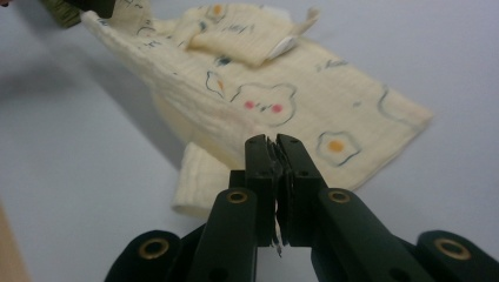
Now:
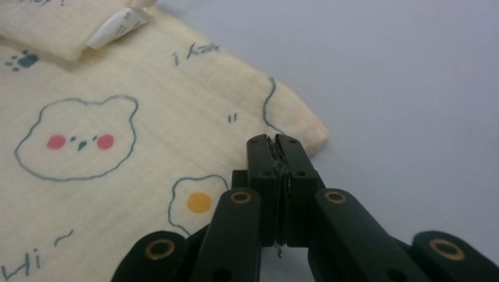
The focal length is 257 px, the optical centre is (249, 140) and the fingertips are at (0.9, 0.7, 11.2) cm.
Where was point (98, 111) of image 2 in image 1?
[271, 91]
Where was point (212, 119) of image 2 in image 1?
[343, 103]
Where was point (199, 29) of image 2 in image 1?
[333, 52]
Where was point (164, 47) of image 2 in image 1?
[310, 60]
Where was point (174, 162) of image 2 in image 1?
[320, 123]
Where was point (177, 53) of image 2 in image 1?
[319, 64]
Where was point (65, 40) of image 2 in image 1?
[255, 55]
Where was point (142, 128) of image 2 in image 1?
[299, 103]
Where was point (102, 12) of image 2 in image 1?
[275, 38]
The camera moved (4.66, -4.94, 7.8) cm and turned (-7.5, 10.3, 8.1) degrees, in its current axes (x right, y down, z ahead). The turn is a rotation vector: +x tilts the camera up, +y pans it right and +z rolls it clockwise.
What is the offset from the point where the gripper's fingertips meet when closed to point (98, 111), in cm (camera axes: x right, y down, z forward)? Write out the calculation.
Match in image 1: (271, 91)
Lens distortion: small
Corrected for the turn = (271, 91) rotated by (7.5, -10.3, -8.1) degrees = (215, 55)
Disparity in x = 215 − 98 = 117 px
Pixels from centre = 215 − 249 = -34 px
Depth = (focal length × move right − pixels from centre × move ahead) / disparity = (257 × 4.66 − (-34) × 7.8) / 117 = (1197.62 − (-265.2)) / 117 = 1462.82 / 117 = 12.5 cm
Right of the camera = (x − centre x) × depth / focal length = (98 − 249) × 12.5 / 257 = -7.3 cm
Down from the camera = (y − centre y) × depth / focal length = (111 − 140) × 12.5 / 257 = -1.4 cm
Offset = (right, down, depth) − fingertips = (-7.3, -1.4, 12.5) − (0.9, 0.7, 11.2) = (-8.2, -2.1, 1.3) cm
Would the fingertips close on that exact spot? no
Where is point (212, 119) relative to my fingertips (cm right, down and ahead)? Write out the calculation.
Match in image 1: (343, 103)
Lens distortion: small
Corrected for the turn = (343, 103) rotated by (7.5, -10.3, -8.1) degrees = (287, 61)
Disparity in x = 287 − 212 = 75 px
Pixels from centre = 287 − 249 = 38 px
Depth = (focal length × move right − pixels from centre × move ahead) / disparity = (257 × 4.66 − 38 × 7.8) / 75 = (1197.62 − 296.4) / 75 = 901.22 / 75 = 12.0 cm
Right of the camera = (x − centre x) × depth / focal length = (212 − 249) × 12.0 / 257 = -1.7 cm
Down from the camera = (y − centre y) × depth / focal length = (119 − 140) × 12.0 / 257 = -1.0 cm
Offset = (right, down, depth) − fingertips = (-1.7, -1.0, 12.0) − (0.9, 0.7, 11.2) = (-2.6, -1.7, 0.8) cm
Would the fingertips close on that exact spot? maybe
